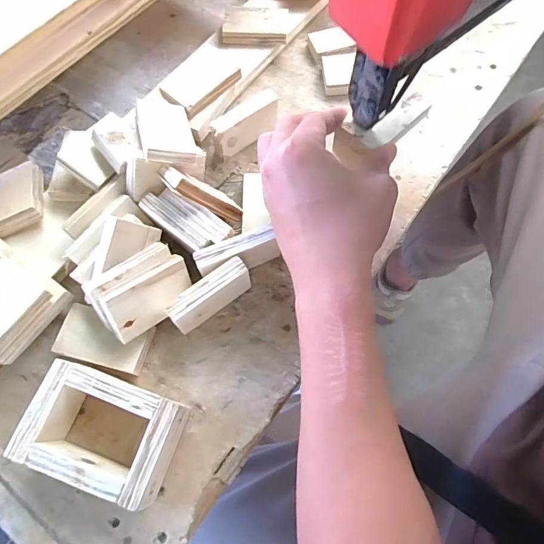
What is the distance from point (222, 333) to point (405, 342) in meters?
0.771

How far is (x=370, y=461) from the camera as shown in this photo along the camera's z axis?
23.1 centimetres

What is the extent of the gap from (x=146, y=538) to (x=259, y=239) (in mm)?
236

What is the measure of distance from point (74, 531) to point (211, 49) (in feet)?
1.543

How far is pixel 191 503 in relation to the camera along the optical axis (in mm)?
299

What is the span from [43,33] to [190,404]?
0.341 meters

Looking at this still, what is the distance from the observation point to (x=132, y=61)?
46.5cm

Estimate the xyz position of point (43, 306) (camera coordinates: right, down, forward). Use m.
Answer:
(-0.178, 0.027, 0.318)

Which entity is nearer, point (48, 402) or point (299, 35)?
point (48, 402)

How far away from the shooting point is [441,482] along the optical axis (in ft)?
1.190

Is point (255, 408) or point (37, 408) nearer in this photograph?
point (37, 408)

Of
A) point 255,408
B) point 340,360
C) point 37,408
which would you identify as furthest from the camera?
point 255,408

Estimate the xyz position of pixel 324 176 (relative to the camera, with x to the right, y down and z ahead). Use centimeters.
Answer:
(3.4, -6.2, 26.4)

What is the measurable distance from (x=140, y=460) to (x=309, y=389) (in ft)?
0.404

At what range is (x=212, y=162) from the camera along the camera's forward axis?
41.7cm

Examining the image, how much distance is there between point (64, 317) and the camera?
0.353m

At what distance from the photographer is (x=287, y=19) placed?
0.458m

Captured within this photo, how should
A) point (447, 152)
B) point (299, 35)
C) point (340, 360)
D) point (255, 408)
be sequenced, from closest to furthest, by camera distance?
1. point (340, 360)
2. point (255, 408)
3. point (447, 152)
4. point (299, 35)

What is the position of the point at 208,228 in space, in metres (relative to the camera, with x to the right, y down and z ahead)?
(-0.053, -0.037, 0.344)

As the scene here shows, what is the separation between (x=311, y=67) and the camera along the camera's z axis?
1.520 ft

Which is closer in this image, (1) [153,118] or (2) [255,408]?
(2) [255,408]

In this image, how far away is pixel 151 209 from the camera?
34.9 cm

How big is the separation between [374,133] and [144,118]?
20.3 cm
